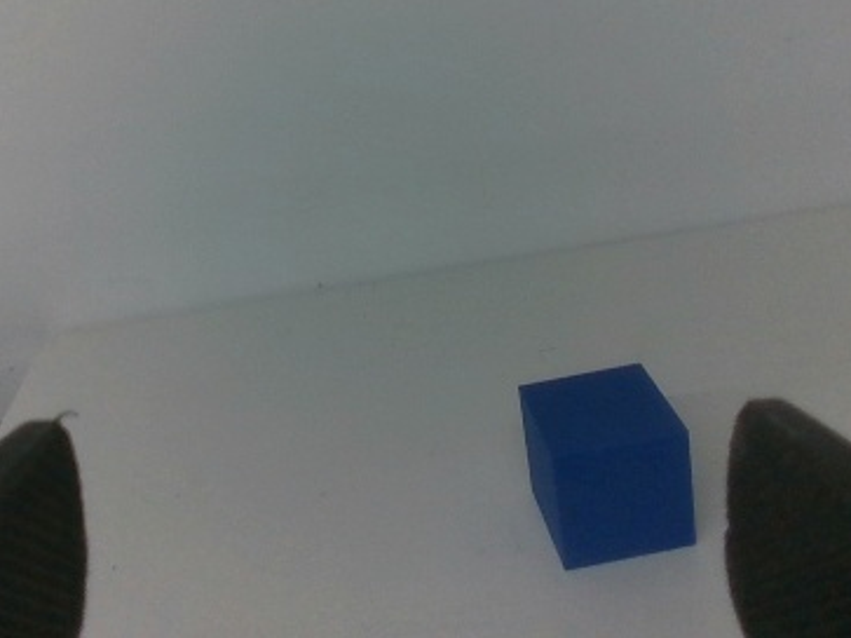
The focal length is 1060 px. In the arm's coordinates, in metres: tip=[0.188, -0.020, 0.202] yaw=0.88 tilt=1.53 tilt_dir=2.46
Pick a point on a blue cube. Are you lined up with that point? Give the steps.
Blue cube: at (610, 465)
Going straight down, the gripper lands: below the image
Error right in the image ≈ 0.061 m
Error up in the image ≈ 0.214 m
Image right, in the arm's axes = (cos(yaw), sin(yaw)) = (cos(0.88), sin(0.88)) = (0.637, 0.771)
Image up, in the arm's axes = (-sin(yaw), cos(yaw)) = (-0.771, 0.637)
Move = error right × image right + error up × image up = 0.061 × (0.637, 0.771) + 0.214 × (-0.771, 0.637) = (-0.126, 0.183) m
Goal = tip + move = (0.188, -0.020) + (-0.126, 0.183) = (0.062, 0.163) m
Distance to move = √((-0.126)² + 0.183²) = 0.222 m
Lined up (within 0.02 m)? 0.222 ≥ 0.02, so no
